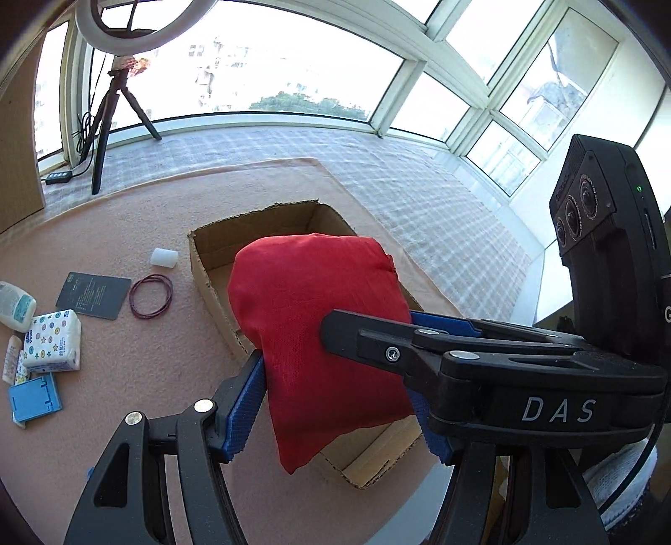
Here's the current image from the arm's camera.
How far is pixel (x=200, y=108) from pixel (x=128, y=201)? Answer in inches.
12.5
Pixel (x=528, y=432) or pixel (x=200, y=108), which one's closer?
pixel (x=528, y=432)
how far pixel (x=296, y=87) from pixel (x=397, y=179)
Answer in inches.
14.5
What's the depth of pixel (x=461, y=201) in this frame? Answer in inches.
28.7
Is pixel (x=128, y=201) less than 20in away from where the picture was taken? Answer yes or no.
yes
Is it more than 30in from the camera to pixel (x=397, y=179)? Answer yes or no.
no
